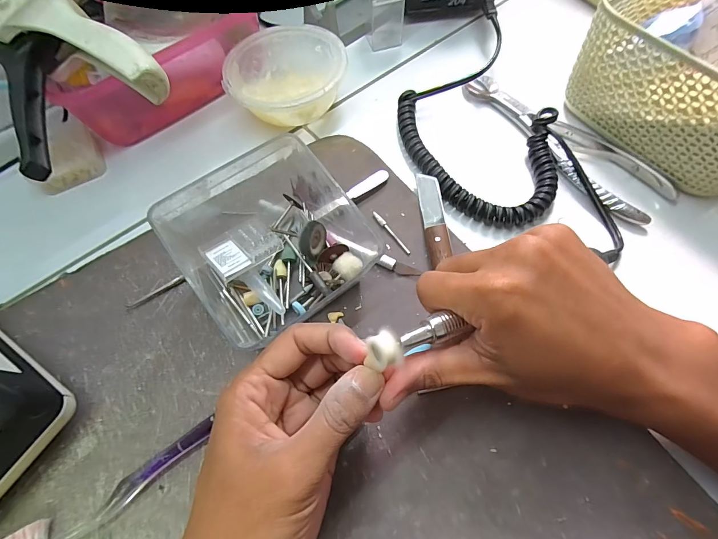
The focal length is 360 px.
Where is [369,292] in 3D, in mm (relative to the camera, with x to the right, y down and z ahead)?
(7, 16, 250)

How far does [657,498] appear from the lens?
0.191 meters

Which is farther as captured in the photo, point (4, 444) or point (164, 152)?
point (164, 152)

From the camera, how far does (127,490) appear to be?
0.641 feet

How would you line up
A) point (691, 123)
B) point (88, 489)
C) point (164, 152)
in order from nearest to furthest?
point (88, 489) → point (691, 123) → point (164, 152)

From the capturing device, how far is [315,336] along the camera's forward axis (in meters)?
0.178

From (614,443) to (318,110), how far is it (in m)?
0.314

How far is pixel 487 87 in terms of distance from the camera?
33.2 cm

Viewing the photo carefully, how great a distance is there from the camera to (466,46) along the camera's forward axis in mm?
359

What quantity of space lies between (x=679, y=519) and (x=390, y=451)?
15.3cm

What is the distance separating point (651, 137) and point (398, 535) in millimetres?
317

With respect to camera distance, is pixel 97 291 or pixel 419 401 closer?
pixel 419 401

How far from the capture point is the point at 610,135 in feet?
0.950

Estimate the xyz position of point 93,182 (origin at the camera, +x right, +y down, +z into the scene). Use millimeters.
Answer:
(-226, -74, 304)

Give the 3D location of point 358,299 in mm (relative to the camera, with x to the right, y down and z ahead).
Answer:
(0, 21, 248)

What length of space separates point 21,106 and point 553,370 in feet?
1.124

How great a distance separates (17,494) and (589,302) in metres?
0.321

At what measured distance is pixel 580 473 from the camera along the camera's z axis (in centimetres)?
19.8

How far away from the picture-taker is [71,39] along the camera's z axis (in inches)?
8.92

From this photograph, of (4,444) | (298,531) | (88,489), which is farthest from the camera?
(88,489)

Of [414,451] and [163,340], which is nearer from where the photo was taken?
[414,451]

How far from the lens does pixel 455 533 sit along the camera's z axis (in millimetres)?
189

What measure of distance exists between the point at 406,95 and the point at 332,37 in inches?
3.15
